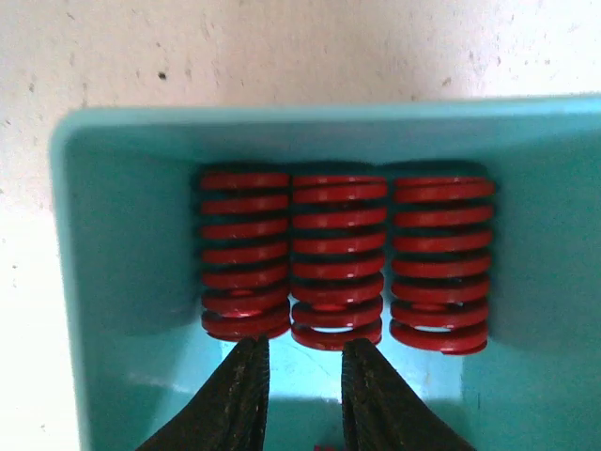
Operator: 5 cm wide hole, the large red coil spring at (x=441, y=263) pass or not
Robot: yes
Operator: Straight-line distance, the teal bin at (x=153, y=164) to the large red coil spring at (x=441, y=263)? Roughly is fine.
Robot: About 9 cm, straight-line.
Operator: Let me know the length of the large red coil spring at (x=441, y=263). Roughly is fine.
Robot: It comes to about 5 cm.
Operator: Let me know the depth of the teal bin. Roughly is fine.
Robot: Maybe 10 cm.
